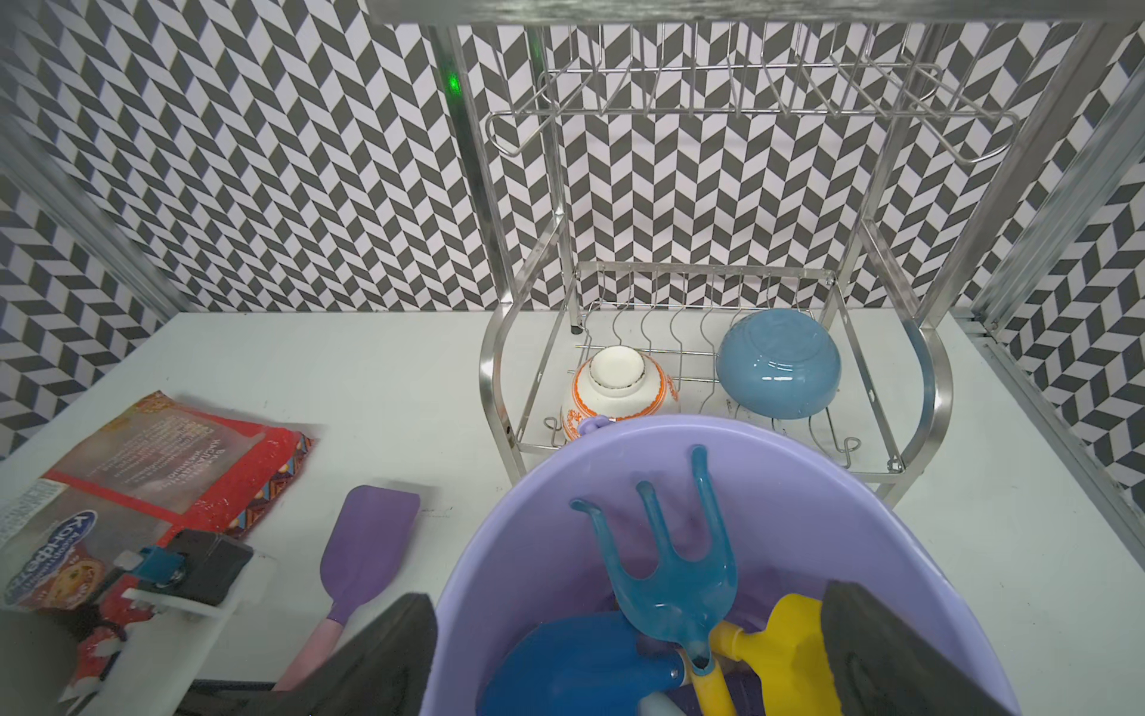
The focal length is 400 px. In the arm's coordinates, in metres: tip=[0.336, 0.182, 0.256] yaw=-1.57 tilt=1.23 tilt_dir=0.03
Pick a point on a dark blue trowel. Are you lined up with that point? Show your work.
Dark blue trowel: at (577, 670)
Going straight down, the gripper lands: below the picture
Error right in the picture ≈ -0.022 m
Error up in the picture ≈ 0.010 m
Picture right, in the arm's axes = (cos(yaw), sin(yaw)) = (cos(-1.57), sin(-1.57)) = (0.001, -1.000)
Picture up, in the arm's axes = (-sin(yaw), cos(yaw)) = (1.000, 0.001)
Move = error right · picture right + error up · picture up = -0.022 · (0.001, -1.000) + 0.010 · (1.000, 0.001) = (0.010, 0.022) m
Goal = tip + move = (0.336, 0.182) + (0.010, 0.022) = (0.346, 0.204) m
Distance to move = √(0.010² + 0.022²) = 0.024 m
Lined up (within 0.02 m)? 0.024 ≥ 0.02, so no
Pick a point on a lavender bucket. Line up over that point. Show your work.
Lavender bucket: at (681, 431)
Going straight down, the gripper lands: below the picture
Error right in the picture ≈ 0.036 m
Error up in the picture ≈ 0.094 m
Picture right, in the arm's axes = (cos(yaw), sin(yaw)) = (cos(-1.57), sin(-1.57)) = (0.001, -1.000)
Picture up, in the arm's axes = (-sin(yaw), cos(yaw)) = (1.000, 0.001)
Move = error right · picture right + error up · picture up = 0.036 · (0.001, -1.000) + 0.094 · (1.000, 0.001) = (0.094, -0.036) m
Goal = tip + move = (0.336, 0.182) + (0.094, -0.036) = (0.430, 0.146) m
Distance to move = √(0.094² + (-0.036)²) = 0.101 m
Lined up already (within 0.02 m)? 0.101 ≥ 0.02, so no
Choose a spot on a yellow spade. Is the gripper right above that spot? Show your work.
Yellow spade: at (786, 644)
Going straight down, the gripper lands: below the picture
Error right in the picture ≈ 0.089 m
Error up in the picture ≈ 0.024 m
Picture right, in the arm's axes = (cos(yaw), sin(yaw)) = (cos(-1.57), sin(-1.57)) = (0.001, -1.000)
Picture up, in the arm's axes = (-sin(yaw), cos(yaw)) = (1.000, 0.001)
Move = error right · picture right + error up · picture up = 0.089 · (0.001, -1.000) + 0.024 · (1.000, 0.001) = (0.024, -0.089) m
Goal = tip + move = (0.336, 0.182) + (0.024, -0.089) = (0.360, 0.093) m
Distance to move = √(0.024² + (-0.089)²) = 0.092 m
Lined up (within 0.02 m)? 0.092 ≥ 0.02, so no
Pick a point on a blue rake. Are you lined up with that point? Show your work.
Blue rake: at (670, 576)
Going straight down, the gripper lands: below the picture
Error right in the picture ≈ 0.029 m
Error up in the picture ≈ 0.052 m
Picture right, in the arm's axes = (cos(yaw), sin(yaw)) = (cos(-1.57), sin(-1.57)) = (0.001, -1.000)
Picture up, in the arm's axes = (-sin(yaw), cos(yaw)) = (1.000, 0.001)
Move = error right · picture right + error up · picture up = 0.029 · (0.001, -1.000) + 0.052 · (1.000, 0.001) = (0.052, -0.029) m
Goal = tip + move = (0.336, 0.182) + (0.052, -0.029) = (0.388, 0.153) m
Distance to move = √(0.052² + (-0.029)²) = 0.060 m
Lined up (within 0.02 m)? 0.060 ≥ 0.02, so no
